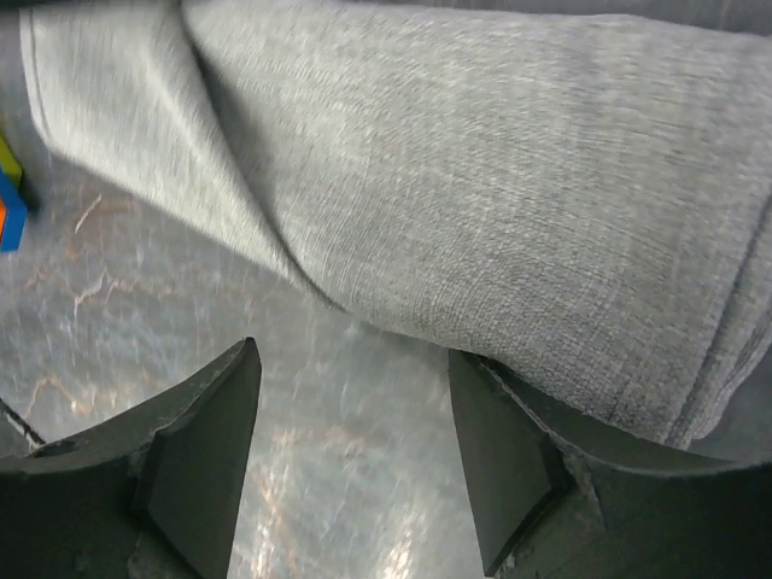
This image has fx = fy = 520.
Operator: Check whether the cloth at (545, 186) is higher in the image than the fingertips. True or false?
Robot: true
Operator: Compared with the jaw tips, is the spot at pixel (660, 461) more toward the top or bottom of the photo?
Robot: bottom
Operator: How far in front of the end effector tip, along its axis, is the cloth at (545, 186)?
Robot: 12 mm
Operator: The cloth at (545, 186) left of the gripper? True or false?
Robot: false
